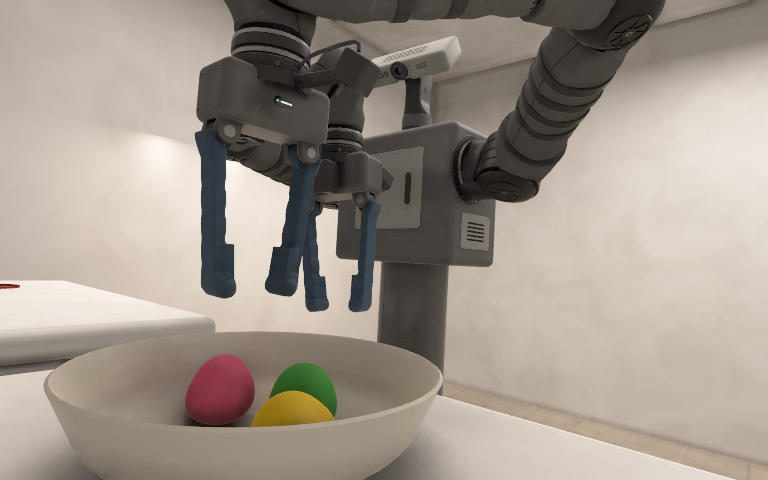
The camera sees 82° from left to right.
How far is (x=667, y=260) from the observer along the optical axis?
284.9 centimetres

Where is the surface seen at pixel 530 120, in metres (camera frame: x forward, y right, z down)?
(0.615, 0.203, -0.165)

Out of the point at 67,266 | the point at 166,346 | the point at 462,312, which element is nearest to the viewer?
the point at 166,346

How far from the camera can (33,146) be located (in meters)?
1.868

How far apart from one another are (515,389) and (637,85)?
2356 mm

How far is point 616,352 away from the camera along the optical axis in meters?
3.002

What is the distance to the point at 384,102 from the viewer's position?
3.587 m

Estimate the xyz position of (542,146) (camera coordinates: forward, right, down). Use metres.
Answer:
(0.652, 0.233, -0.137)

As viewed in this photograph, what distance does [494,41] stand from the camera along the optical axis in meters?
3.314

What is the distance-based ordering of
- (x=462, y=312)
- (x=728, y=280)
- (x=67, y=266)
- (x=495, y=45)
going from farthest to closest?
(x=462, y=312)
(x=495, y=45)
(x=728, y=280)
(x=67, y=266)

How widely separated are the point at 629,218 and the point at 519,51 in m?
1.515

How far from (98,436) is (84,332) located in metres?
0.582

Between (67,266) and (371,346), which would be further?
(67,266)

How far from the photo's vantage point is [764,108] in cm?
259.0

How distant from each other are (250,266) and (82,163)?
100.3 cm

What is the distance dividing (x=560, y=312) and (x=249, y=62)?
3306 mm

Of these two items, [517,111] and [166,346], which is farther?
[517,111]

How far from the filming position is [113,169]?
6.885 ft

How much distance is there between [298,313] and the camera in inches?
116.12

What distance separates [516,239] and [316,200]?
125.56 inches

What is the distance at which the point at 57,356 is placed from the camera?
649 mm

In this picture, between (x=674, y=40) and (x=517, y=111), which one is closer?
(x=517, y=111)

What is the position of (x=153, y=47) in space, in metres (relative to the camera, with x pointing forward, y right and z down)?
(2.228, -1.155, -0.965)
